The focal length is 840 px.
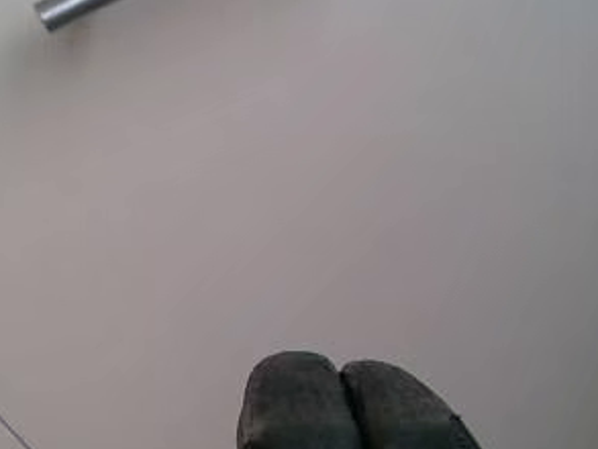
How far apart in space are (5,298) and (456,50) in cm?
24.2

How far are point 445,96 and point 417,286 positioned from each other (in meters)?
0.116

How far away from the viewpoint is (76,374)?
0.419 metres

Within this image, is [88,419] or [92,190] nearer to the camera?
[92,190]

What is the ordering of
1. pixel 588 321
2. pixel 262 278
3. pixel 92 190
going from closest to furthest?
pixel 92 190, pixel 262 278, pixel 588 321

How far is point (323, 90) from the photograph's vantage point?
0.389m

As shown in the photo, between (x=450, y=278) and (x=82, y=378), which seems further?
(x=450, y=278)

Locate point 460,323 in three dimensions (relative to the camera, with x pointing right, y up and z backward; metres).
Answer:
(0.099, -0.061, -0.511)

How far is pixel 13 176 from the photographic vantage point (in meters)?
0.352

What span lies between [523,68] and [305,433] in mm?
387

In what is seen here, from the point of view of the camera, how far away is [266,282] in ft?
1.423

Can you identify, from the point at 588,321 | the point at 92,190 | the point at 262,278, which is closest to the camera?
the point at 92,190

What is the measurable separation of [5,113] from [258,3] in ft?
0.368

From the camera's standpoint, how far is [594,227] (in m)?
0.513

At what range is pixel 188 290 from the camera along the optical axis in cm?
41.8

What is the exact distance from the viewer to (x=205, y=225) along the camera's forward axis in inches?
15.84

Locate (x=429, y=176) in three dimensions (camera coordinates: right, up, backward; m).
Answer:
(0.068, 0.024, -0.441)

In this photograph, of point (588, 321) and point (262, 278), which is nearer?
point (262, 278)

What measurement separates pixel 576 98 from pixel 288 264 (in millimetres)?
178

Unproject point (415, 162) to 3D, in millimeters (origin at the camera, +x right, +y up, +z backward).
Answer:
(59, 31, -432)

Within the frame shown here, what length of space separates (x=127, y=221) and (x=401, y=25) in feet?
0.503

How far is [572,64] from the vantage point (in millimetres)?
440

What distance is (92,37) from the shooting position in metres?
0.334
